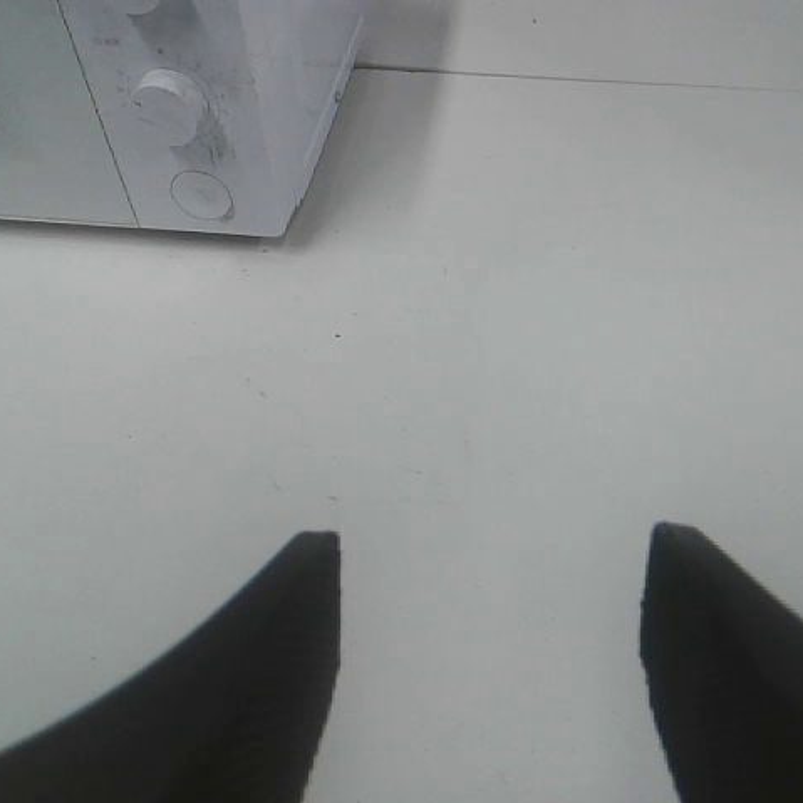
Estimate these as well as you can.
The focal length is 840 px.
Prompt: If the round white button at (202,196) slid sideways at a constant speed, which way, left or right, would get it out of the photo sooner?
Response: left

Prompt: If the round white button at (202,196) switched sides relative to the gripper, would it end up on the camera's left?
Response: no

